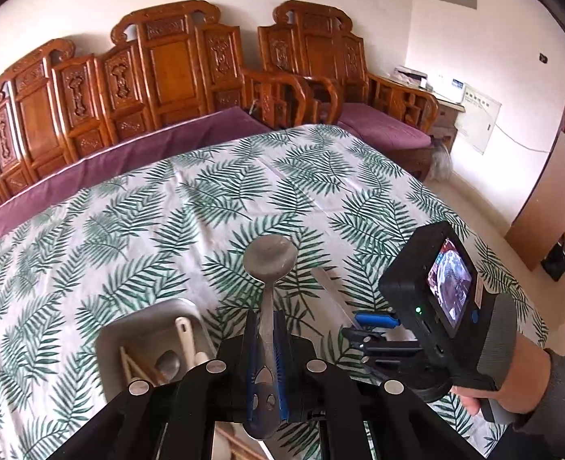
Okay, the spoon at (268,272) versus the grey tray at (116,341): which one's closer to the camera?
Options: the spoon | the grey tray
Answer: the spoon
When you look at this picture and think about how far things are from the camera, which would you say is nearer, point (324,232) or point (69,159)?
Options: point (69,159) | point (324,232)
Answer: point (324,232)
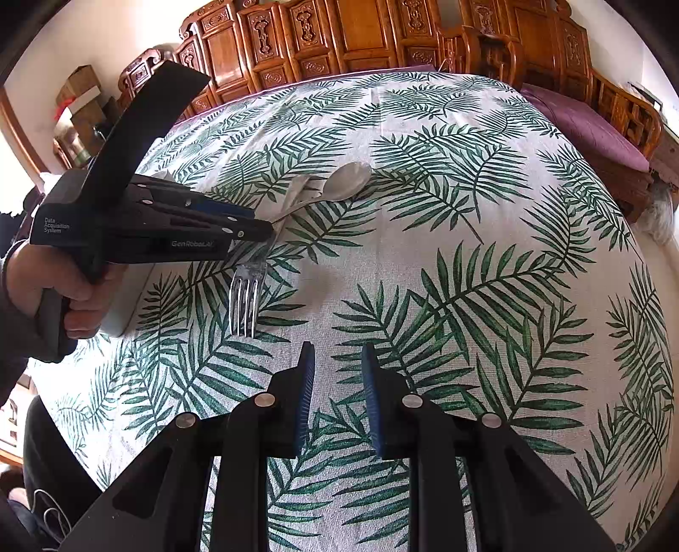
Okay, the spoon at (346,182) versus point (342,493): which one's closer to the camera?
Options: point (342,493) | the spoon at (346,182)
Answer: point (342,493)
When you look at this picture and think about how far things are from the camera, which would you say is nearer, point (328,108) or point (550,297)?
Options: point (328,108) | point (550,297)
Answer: point (550,297)
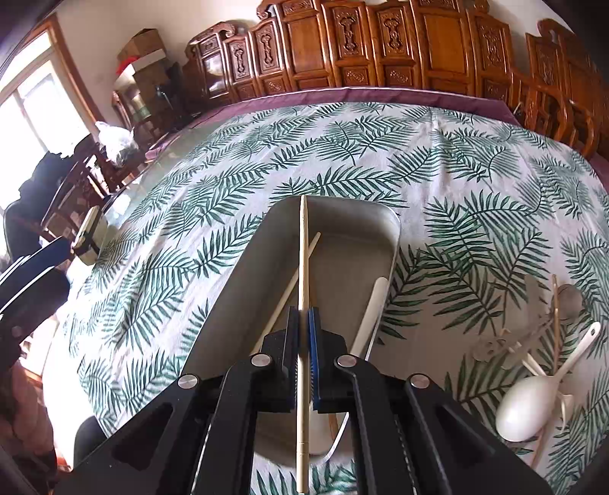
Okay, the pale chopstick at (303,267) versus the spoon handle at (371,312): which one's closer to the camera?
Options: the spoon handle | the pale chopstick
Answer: the pale chopstick
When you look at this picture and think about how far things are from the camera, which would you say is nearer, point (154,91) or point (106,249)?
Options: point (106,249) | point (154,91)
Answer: point (106,249)
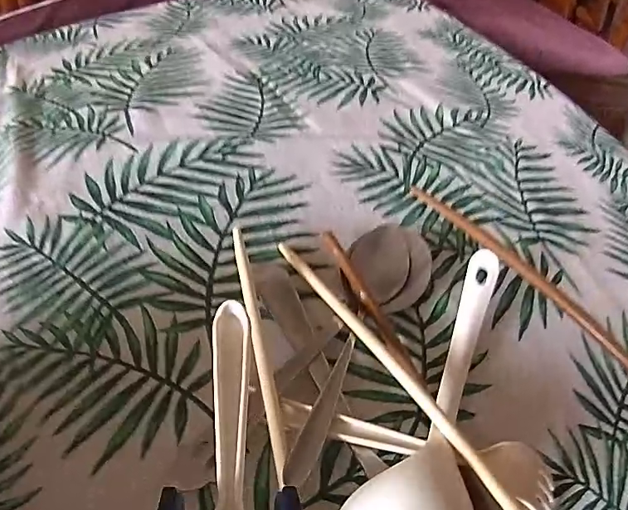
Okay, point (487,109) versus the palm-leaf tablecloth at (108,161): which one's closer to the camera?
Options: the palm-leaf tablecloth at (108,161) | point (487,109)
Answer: the palm-leaf tablecloth at (108,161)
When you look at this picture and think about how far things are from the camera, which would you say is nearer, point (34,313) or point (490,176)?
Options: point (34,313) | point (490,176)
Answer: point (34,313)
